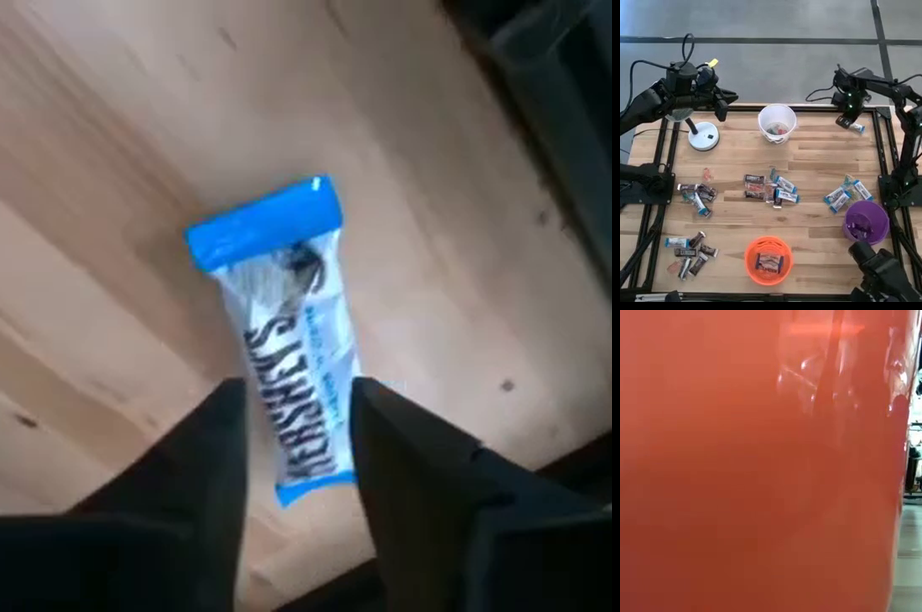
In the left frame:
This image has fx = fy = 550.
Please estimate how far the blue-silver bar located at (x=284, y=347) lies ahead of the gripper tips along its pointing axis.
2.1 centimetres ahead.

